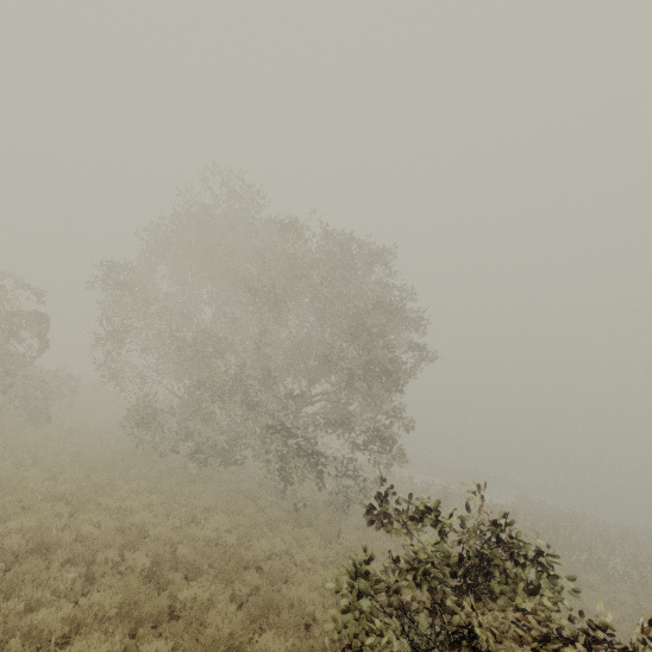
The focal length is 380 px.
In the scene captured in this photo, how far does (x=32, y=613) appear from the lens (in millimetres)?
5887

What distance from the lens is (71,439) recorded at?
17389 millimetres

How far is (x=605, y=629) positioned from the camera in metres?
3.94

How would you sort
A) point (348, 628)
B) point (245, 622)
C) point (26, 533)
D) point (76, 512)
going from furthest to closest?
1. point (76, 512)
2. point (26, 533)
3. point (245, 622)
4. point (348, 628)

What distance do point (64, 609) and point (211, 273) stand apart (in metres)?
15.5

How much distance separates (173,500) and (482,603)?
10946 millimetres

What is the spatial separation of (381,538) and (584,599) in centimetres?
697

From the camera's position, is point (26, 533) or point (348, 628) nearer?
point (348, 628)

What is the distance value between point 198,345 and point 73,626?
1273 cm

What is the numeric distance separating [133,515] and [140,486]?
2840mm

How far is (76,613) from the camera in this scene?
19.0ft

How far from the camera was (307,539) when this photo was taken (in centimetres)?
1265

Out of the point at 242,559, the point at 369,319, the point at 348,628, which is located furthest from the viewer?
the point at 369,319

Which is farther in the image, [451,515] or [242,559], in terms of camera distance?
[242,559]

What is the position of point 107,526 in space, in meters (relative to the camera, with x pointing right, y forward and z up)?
(-5.65, 9.47, -5.18)

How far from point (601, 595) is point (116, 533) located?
1688 cm

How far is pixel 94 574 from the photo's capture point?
728cm

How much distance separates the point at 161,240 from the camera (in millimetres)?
21525

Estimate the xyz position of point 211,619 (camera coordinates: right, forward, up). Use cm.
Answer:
(-195, 614, -496)

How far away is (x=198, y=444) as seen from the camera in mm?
16066

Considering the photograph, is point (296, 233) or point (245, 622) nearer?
point (245, 622)

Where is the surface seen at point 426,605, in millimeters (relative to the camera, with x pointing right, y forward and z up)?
(1245, 4561, -3469)
